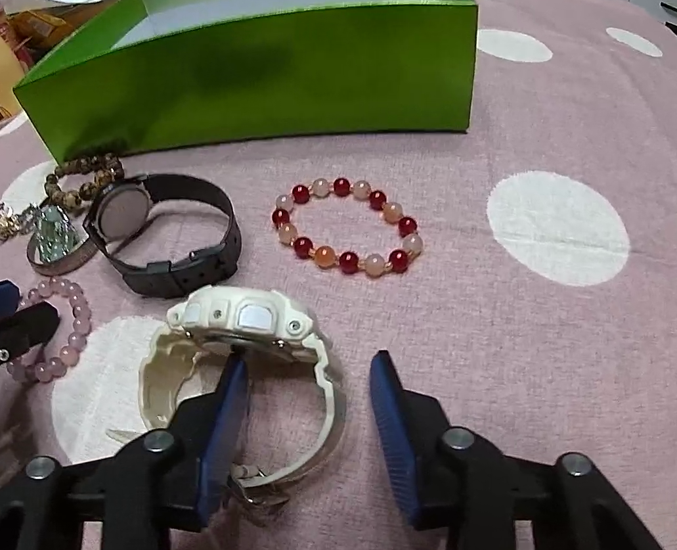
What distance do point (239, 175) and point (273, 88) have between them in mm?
49

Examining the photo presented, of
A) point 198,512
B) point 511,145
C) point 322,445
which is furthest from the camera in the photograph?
point 511,145

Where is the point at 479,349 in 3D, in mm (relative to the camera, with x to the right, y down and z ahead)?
(49, 26, 134)

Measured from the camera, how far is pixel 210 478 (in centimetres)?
7.2

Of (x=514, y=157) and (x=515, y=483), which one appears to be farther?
(x=514, y=157)

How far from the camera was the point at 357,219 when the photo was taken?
17.4 cm

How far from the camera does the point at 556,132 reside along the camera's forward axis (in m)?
0.200

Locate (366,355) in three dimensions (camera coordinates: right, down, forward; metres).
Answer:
(0.010, 0.028, 0.137)

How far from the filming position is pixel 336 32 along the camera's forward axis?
161mm

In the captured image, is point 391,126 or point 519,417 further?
point 391,126

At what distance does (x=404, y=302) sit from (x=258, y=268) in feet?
0.199

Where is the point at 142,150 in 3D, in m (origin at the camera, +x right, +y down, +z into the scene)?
(-0.122, -0.078, 0.223)

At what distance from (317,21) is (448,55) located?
6.3 centimetres

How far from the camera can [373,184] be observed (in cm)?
18.6

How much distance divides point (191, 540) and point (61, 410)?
78 mm

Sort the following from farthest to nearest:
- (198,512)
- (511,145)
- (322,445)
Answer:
(511,145) → (322,445) → (198,512)

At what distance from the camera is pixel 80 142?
0.702 feet

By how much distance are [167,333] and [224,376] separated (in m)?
0.025

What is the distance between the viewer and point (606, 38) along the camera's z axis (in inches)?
11.41

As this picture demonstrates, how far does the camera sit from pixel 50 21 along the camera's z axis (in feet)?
1.118

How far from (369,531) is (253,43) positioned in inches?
7.97

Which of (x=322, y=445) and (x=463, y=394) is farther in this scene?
(x=463, y=394)

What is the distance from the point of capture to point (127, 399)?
0.133 m
